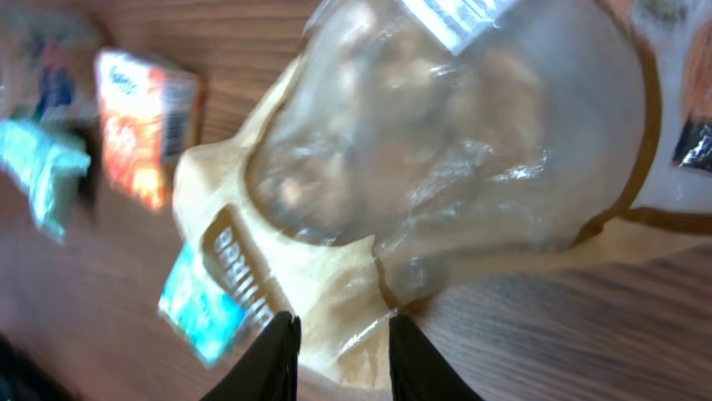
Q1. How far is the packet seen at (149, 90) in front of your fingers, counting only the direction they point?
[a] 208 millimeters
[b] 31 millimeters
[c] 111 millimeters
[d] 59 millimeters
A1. [c] 111 millimeters

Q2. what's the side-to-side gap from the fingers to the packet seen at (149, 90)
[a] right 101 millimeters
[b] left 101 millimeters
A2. [b] left 101 millimeters

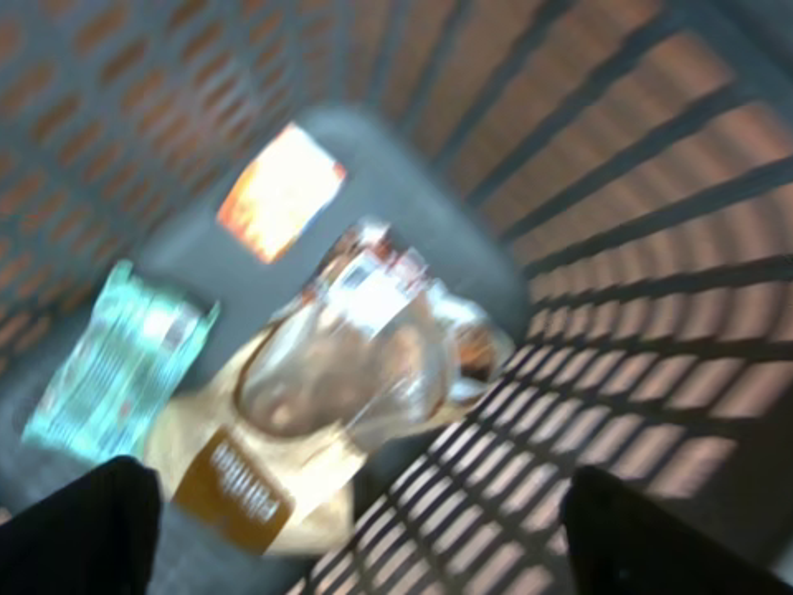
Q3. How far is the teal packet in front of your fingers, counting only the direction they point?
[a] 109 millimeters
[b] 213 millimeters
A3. [b] 213 millimeters

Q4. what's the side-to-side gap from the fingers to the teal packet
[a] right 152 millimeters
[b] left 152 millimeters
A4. [b] left 152 millimeters

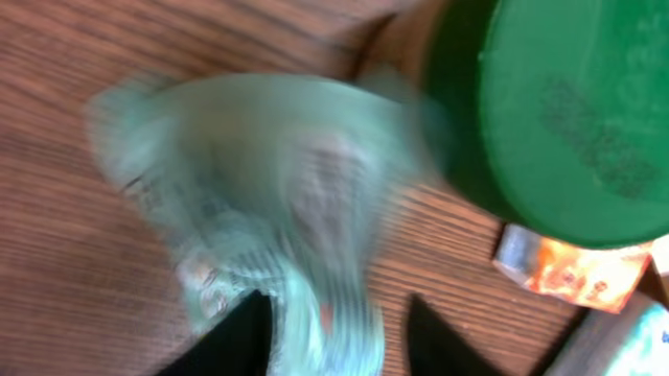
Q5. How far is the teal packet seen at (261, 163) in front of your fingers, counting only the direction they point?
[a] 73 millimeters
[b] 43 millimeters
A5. [b] 43 millimeters

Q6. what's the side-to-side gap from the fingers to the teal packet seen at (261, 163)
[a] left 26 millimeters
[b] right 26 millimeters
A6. [a] left 26 millimeters

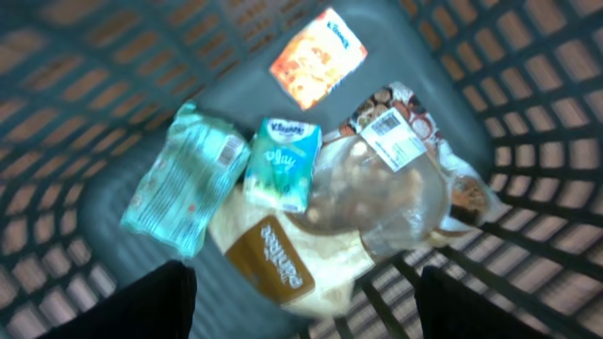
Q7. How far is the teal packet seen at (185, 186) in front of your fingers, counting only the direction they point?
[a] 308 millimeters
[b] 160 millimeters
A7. [b] 160 millimeters

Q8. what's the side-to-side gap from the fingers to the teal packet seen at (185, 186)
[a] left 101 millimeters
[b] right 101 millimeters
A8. [a] left 101 millimeters

